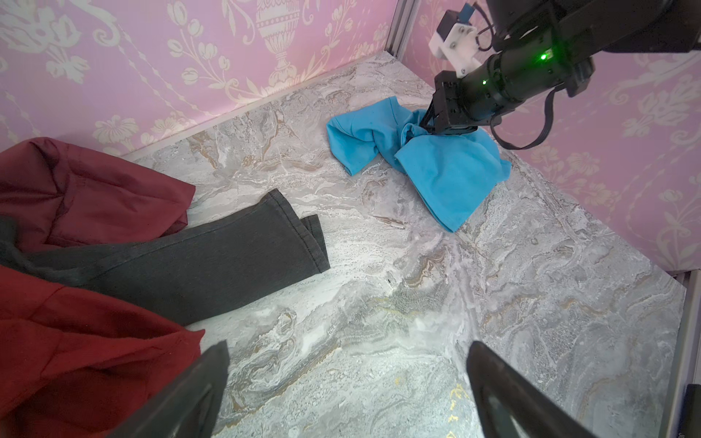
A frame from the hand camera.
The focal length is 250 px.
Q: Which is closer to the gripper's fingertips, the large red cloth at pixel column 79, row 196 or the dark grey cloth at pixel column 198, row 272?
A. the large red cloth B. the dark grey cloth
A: B.
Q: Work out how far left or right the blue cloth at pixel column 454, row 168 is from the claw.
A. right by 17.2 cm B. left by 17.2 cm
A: A.
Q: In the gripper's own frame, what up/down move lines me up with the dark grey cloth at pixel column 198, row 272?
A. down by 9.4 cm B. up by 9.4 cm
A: A.
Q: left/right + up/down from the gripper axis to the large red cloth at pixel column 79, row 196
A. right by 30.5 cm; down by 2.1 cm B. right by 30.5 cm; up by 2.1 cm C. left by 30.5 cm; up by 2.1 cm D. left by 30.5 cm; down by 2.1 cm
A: D.
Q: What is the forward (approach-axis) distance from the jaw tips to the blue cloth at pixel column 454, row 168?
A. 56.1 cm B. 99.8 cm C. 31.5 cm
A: C.
